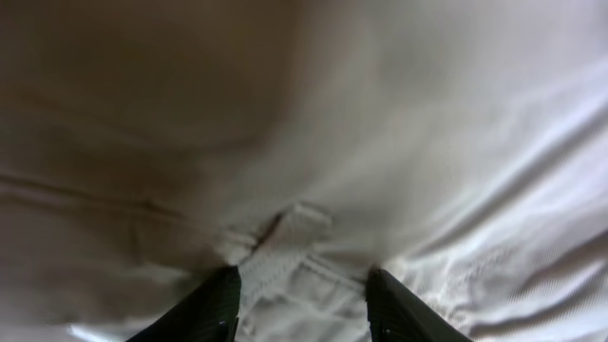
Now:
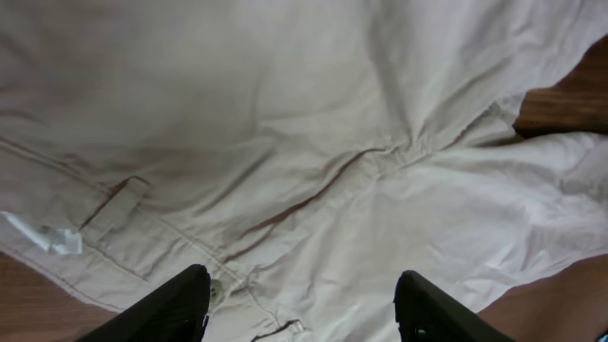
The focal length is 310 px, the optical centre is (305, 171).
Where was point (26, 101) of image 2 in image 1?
out of view
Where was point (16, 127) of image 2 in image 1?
out of view
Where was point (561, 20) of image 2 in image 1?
out of view
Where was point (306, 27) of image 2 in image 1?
out of view
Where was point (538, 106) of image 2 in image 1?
out of view
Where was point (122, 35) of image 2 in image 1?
out of view
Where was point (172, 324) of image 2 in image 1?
on the gripper
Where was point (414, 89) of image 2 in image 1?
out of view
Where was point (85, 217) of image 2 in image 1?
out of view
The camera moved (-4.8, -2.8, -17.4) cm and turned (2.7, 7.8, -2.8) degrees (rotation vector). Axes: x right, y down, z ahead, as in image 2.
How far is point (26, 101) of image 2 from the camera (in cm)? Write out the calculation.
Match in image 1: out of view, so can't triangulate
Depth ≈ 16.1 cm
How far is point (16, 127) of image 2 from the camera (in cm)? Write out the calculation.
Match in image 1: out of view, so can't triangulate
Depth ≈ 16.5 cm
